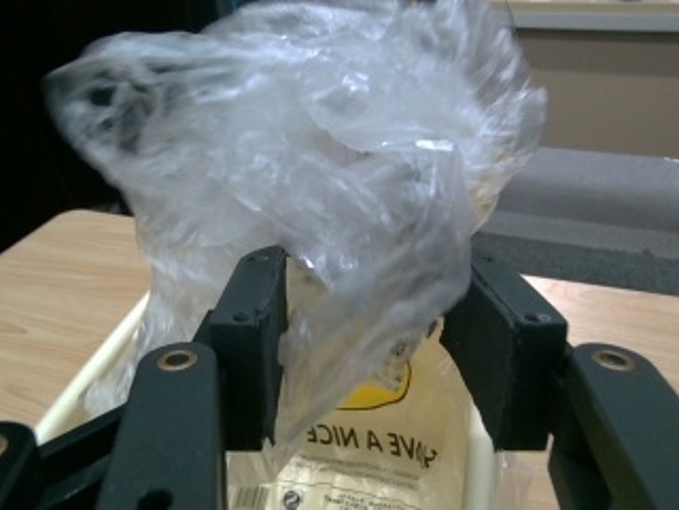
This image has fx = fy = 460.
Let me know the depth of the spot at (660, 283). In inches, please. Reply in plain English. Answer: It's about 58 inches away.
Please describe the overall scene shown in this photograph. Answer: Two black gripper jaws are positioned on either side of a translucent plastic bag that bears printed text and a yellow design. Beneath the bag is a pale, cream-coloured container resting on a light wood-grain surface. The background includes a dark area on the left and grey and beige surfaces on the right.
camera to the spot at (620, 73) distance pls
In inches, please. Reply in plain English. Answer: Approximately 53 inches.
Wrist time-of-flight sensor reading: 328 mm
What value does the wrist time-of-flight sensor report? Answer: 328 mm
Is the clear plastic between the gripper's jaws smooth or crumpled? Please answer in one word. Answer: Crumpled
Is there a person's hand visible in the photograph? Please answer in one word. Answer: No
